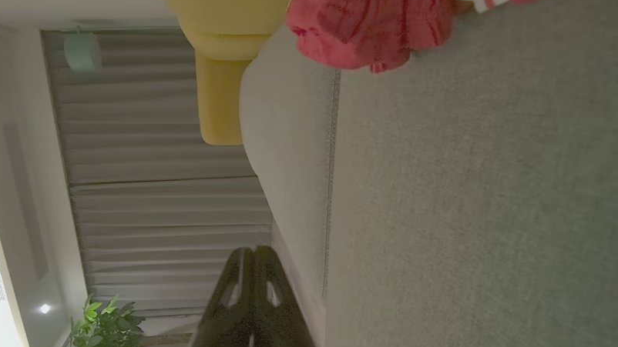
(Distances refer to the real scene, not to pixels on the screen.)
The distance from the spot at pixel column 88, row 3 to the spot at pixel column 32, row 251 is 7 ft.
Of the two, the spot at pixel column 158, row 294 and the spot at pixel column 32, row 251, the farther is the spot at pixel column 158, row 294.
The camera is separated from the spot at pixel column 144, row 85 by 11 ft.
